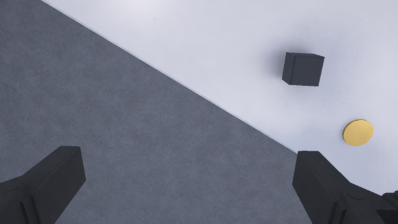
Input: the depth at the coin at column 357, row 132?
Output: Around 199 millimetres
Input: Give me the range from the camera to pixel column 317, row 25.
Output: Around 174 millimetres
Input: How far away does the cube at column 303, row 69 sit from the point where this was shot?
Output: Around 165 millimetres
